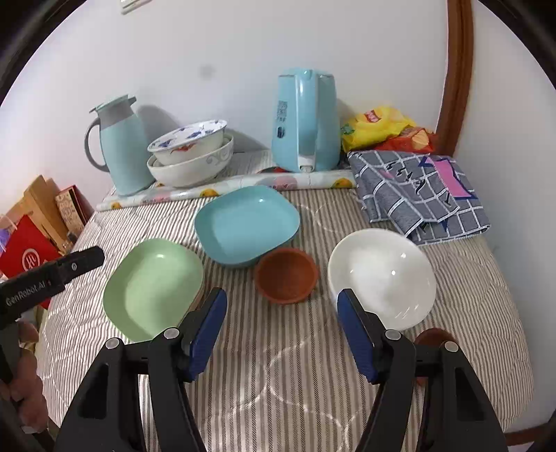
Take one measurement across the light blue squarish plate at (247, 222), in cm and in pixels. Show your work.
True size ≈ 14.2 cm
Opposite edges: (204, 250), (284, 198)
Apparent size = √((284 − 204)² + (250 − 198)²) = 95 px
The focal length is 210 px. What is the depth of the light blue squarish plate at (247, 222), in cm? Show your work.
Depth = focal length × true size ÷ apparent size = 210 × 14.2 ÷ 95 = 31.4 cm
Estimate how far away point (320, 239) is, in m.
0.305
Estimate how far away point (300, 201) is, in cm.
36.3
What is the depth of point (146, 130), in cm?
43.6
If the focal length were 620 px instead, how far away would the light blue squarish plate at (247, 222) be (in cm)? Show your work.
Depth = focal length × true size ÷ apparent size = 620 × 14.2 ÷ 95 = 92.7 cm
